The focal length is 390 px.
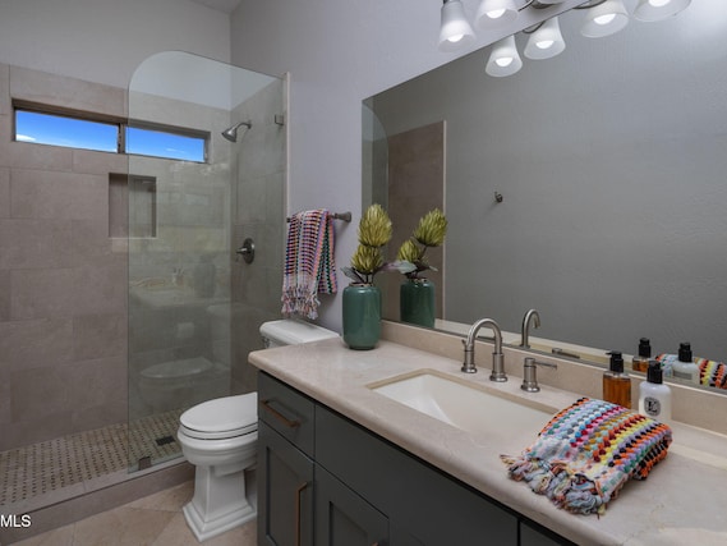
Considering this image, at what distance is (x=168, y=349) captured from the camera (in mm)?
2182

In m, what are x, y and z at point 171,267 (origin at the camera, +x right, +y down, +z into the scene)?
(-1.08, -0.03, 2.17)

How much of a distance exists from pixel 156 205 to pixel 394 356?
1569 millimetres

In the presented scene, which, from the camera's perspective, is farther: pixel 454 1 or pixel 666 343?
pixel 454 1

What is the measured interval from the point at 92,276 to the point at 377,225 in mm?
1954

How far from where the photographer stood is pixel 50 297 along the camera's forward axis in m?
2.24

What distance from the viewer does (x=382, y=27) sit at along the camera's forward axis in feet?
5.21

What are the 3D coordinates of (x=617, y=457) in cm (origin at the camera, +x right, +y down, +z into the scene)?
(39, 28, 62)

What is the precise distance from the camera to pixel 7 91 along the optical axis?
207cm

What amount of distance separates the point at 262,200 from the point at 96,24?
4.88ft

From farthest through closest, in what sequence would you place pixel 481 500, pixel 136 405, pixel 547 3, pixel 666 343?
pixel 136 405 > pixel 547 3 > pixel 666 343 > pixel 481 500

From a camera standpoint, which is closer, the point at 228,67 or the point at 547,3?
the point at 547,3

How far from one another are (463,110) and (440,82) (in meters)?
0.14

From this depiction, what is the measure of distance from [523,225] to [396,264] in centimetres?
44

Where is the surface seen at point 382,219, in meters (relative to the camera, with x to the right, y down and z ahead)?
(0.07, -0.20, 1.48)

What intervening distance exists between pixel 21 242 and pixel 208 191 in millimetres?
1086

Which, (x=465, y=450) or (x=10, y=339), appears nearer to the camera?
(x=465, y=450)

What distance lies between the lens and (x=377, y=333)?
4.71 ft

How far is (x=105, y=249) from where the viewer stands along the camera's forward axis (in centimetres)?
239

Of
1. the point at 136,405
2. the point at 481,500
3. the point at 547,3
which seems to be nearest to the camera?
the point at 481,500

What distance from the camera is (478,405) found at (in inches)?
43.4

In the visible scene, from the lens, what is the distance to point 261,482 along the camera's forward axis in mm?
1339

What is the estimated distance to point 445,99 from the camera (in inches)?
54.7
